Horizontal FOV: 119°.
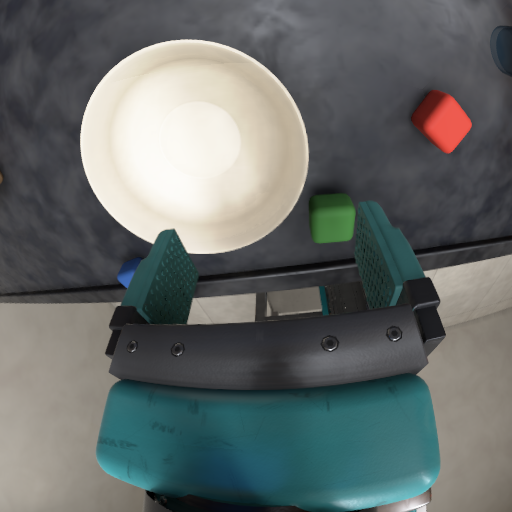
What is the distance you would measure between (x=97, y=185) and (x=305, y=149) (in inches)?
6.81

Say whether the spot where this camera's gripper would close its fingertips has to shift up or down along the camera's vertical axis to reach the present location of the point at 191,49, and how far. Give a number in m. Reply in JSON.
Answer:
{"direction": "up", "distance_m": 0.119}

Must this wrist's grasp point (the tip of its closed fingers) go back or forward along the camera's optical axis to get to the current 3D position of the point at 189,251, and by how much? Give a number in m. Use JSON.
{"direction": "forward", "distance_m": 0.096}

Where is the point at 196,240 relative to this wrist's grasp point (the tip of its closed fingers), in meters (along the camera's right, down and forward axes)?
(-0.064, -0.007, 0.100)

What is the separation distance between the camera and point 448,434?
4.985ft

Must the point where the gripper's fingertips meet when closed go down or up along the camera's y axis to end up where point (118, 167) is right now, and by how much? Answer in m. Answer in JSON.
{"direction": "up", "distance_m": 0.074}

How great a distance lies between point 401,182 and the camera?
0.736ft

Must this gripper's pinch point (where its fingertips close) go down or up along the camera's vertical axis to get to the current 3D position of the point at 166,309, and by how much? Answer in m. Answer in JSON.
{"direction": "down", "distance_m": 0.033}

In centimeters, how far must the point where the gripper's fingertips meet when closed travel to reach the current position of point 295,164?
7.6

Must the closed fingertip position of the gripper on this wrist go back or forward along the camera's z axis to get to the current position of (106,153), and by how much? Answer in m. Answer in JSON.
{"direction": "forward", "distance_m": 0.044}

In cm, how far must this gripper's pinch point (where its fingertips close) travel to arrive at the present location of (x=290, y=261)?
19.3

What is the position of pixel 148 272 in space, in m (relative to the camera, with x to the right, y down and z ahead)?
(-0.049, 0.007, 0.104)

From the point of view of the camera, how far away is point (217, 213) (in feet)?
0.786

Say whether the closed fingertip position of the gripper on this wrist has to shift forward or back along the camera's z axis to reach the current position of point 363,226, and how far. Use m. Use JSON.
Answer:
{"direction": "back", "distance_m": 0.025}

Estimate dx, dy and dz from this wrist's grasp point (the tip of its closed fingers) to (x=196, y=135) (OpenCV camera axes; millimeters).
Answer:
(-60, -100, 66)

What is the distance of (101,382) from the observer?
1.783m

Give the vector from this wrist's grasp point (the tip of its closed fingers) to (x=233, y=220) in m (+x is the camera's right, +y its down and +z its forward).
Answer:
(-0.028, -0.026, 0.102)

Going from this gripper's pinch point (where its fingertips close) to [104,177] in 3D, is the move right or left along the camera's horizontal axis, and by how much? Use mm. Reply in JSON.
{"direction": "left", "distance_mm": 141}

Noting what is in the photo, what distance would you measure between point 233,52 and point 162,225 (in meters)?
0.169

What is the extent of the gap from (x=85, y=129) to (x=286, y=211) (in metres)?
0.173
